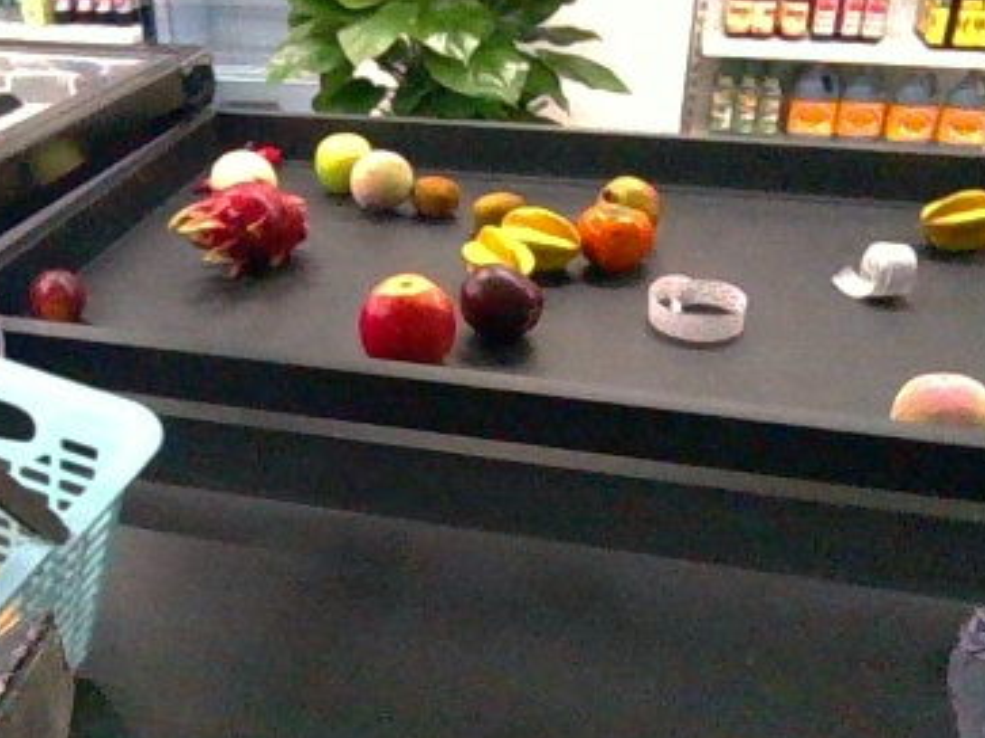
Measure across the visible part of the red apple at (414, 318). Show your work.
True span: about 9.2 cm
Edge pixels: (359, 318), (454, 318)
Apparent span = 454 - 359 = 95 px
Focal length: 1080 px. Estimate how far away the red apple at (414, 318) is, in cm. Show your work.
Distance from the camera = focal length * true span / apparent span = 1080 * 9.2 / 95 = 104.6 cm
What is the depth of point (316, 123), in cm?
156.1
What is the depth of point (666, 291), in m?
1.153
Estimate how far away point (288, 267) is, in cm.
125.9
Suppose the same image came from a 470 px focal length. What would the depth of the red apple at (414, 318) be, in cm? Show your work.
Distance from the camera = focal length * true span / apparent span = 470 * 9.2 / 95 = 45.5 cm
